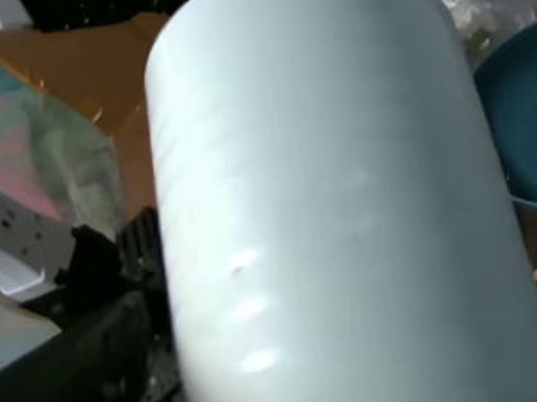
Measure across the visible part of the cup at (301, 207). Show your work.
True size: about 6.1 cm
Edge pixels: (162, 229), (502, 176)
Size in the image = sqrt((502 - 162)^2 + (229 - 176)^2) = 344 px
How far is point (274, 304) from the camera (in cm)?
6.5
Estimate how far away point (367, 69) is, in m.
0.078
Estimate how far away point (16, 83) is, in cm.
85.5
